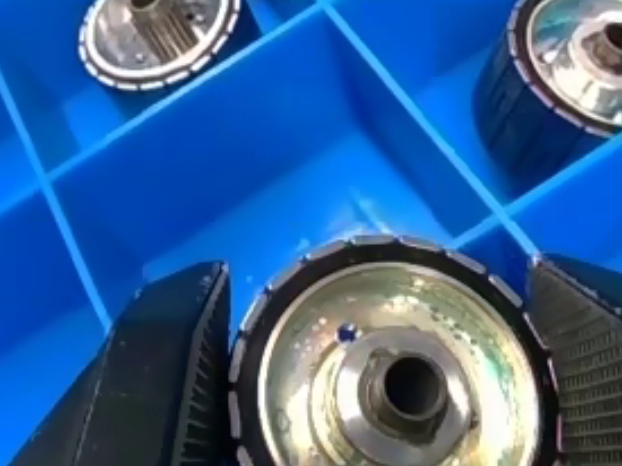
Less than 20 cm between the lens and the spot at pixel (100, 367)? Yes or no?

Yes

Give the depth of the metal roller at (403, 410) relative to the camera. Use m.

The depth is 0.095 m.

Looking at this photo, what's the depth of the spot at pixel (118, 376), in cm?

Looks like 7.6 cm.

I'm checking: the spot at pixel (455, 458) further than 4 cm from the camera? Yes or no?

Yes

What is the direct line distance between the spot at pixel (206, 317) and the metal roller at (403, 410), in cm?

roughly 2.4 cm

